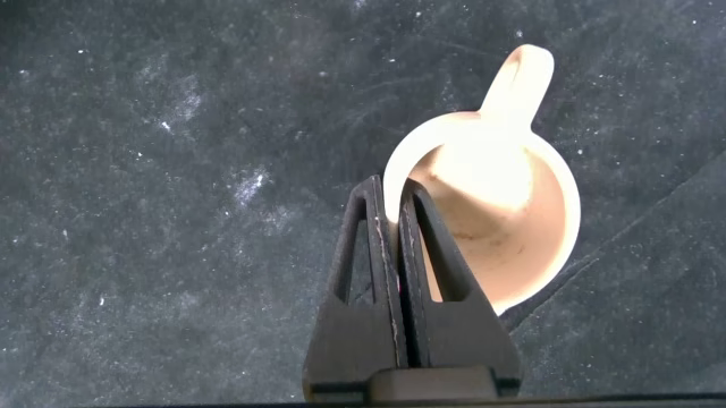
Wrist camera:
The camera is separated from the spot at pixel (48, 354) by 15.2 cm.
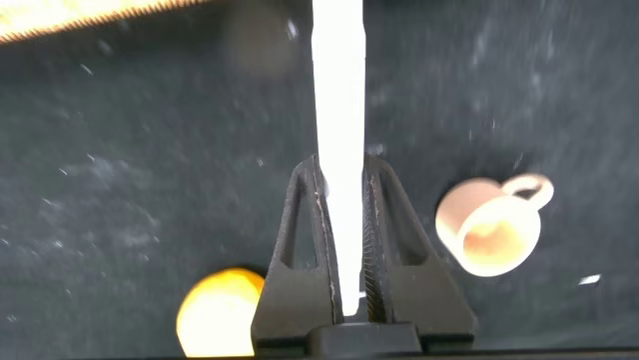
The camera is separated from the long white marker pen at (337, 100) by 9.4 cm.
